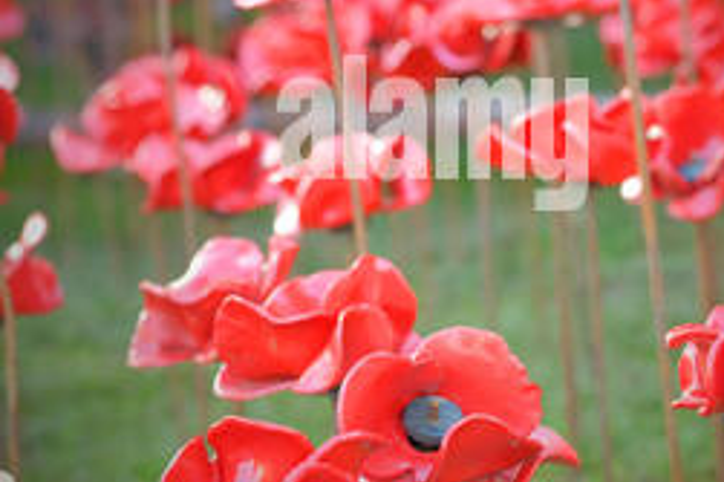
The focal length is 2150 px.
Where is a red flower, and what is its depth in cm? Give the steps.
Pixel: (451, 419)
Opposite edges: (338, 399), (569, 445)
Size in pixels = sqrt((569 - 338)**2 + (445 - 399)**2) = 236 px
Real size ~ 10.9 cm
Distance from the camera = focal length * real size / size in pixels = 2150 * 10.9 / 236 = 99.3 cm
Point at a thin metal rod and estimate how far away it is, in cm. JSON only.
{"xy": [661, 304], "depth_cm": 122.3}
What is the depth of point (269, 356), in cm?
103.5
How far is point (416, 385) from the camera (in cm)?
100.3
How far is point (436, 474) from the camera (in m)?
0.958
